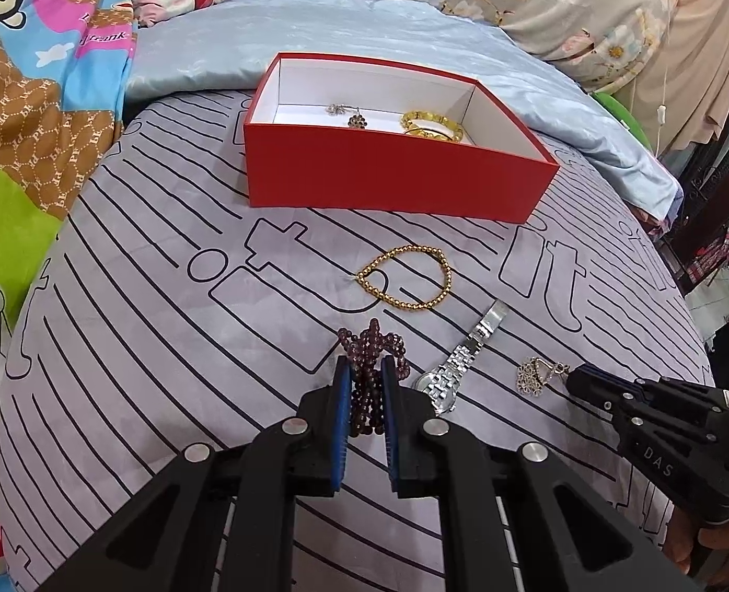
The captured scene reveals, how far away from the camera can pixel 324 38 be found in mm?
388

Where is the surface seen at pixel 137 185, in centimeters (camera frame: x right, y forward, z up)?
(-18.5, 20.3, 8.7)

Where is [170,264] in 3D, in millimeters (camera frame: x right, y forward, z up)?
(-121, 173, 18)

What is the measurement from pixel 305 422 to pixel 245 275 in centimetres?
12.3

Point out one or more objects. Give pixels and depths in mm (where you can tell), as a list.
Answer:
- silver watch [462,356]: 177 mm
- striped grey bedspread [155,338]: 148 mm
- gold bead bracelet [407,278]
- small pendant [343,109]: 313 mm
- red box [391,176]: 202 mm
- yellow bangle [432,124]

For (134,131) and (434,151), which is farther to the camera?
(134,131)

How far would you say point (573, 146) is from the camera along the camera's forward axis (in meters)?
0.432

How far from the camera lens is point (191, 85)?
11.06 inches

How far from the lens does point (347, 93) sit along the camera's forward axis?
0.998 ft

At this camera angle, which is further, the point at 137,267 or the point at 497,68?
the point at 497,68

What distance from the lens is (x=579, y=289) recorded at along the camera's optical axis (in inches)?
8.90

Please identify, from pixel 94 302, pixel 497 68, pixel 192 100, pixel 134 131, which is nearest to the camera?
pixel 94 302

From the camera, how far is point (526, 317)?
0.202m

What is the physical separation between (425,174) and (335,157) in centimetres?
6.1

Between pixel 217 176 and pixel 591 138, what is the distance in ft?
1.897

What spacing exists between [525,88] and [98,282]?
67.4 cm

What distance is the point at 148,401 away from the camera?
0.130 meters

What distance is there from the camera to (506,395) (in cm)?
17.0
